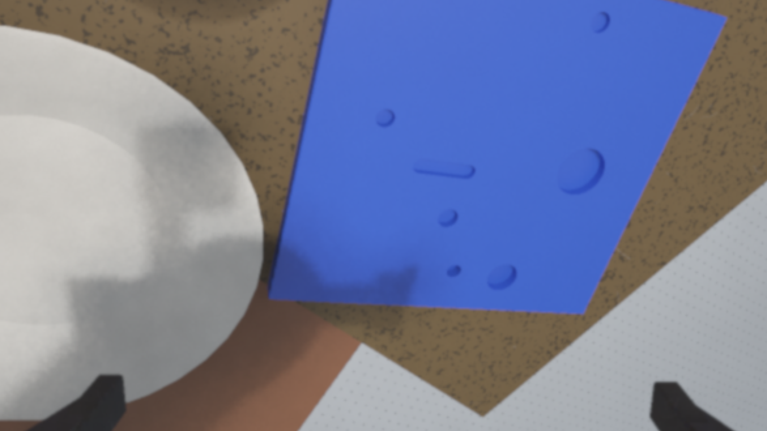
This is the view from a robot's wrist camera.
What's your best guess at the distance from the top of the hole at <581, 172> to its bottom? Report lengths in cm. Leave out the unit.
0.5

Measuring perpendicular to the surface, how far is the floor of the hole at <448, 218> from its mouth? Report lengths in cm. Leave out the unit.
0.4

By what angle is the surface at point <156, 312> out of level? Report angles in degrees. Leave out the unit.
24

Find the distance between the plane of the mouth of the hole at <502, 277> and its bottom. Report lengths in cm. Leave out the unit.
0.5

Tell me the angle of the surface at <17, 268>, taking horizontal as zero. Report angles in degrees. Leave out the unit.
0

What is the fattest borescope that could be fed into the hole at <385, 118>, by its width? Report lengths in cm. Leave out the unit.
0.9

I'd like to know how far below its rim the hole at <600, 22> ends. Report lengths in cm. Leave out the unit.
0.3

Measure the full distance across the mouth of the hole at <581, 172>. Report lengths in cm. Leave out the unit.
2.6

